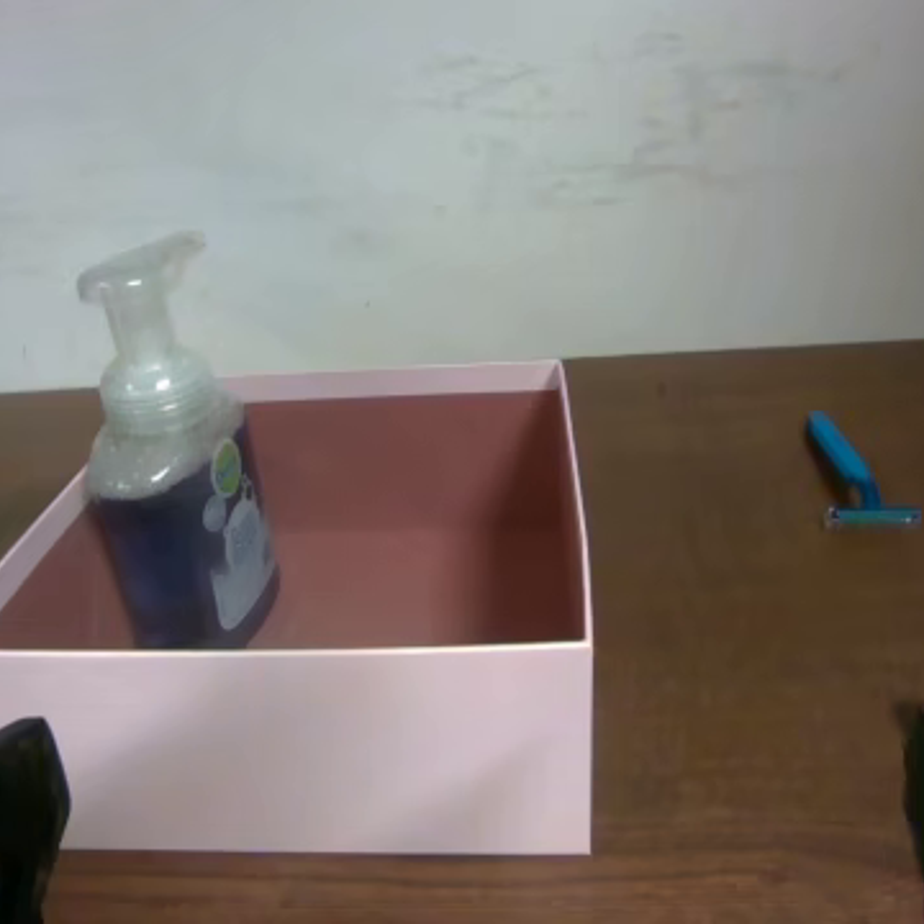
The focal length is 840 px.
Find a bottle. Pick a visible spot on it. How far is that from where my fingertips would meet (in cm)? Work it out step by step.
Where the fingertips would meet: at (460, 765), depth ≈ 9.5 cm
Bottle: at (175, 496), depth ≈ 31.7 cm
Ahead = object depth - fingertip depth = 31.7 - 9.5 = 22.2 cm
Right of the fingertips ≈ -10.9 cm
Down from the fingertips ≈ -2.1 cm
Straight-line distance = √(ahead² + right² + down²) = √(22.2² + (-10.9)² + (-2.1)²) = 24.8 cm
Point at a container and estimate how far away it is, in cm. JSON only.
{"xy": [376, 735], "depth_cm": 23.8}
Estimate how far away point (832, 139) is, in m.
0.546
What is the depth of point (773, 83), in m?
0.529
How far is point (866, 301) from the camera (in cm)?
60.0
